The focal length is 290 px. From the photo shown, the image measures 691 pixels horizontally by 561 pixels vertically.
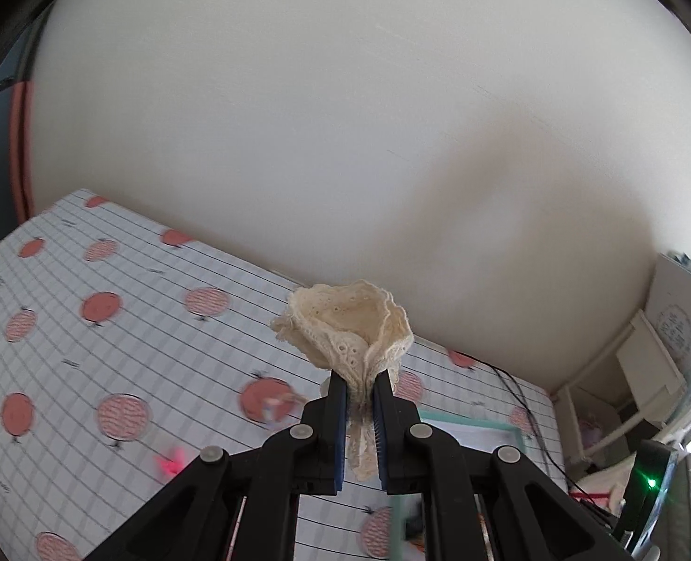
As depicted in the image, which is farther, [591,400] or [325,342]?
[591,400]

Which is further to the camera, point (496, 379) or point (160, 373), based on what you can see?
point (496, 379)

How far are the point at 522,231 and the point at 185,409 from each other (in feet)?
1.77

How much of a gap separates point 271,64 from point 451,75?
0.897ft

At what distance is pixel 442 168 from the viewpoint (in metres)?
0.39

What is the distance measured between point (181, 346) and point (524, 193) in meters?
0.54

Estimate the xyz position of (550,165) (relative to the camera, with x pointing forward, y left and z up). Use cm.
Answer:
(33.7, -31.3, 18.6)

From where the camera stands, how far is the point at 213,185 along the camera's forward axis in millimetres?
484

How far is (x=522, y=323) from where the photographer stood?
0.49 m

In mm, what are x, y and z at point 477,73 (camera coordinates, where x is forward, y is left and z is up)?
(302, -184, 304)

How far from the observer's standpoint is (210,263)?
17.86 inches

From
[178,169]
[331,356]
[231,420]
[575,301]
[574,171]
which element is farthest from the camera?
[178,169]

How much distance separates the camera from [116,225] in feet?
1.43

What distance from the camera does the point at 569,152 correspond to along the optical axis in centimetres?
31.4

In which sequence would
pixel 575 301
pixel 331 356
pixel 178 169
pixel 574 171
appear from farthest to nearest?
pixel 178 169 > pixel 575 301 > pixel 574 171 > pixel 331 356

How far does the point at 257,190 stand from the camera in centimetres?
47.4

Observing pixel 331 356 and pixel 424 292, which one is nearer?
pixel 331 356

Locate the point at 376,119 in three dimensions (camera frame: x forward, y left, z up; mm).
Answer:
(377, -43, 239)

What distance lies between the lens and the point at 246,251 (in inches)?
21.30

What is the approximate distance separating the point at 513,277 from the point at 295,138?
1.431 feet

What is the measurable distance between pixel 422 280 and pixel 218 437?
40.0cm

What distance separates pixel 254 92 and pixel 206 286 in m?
0.33

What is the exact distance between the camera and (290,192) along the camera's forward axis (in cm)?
46.5
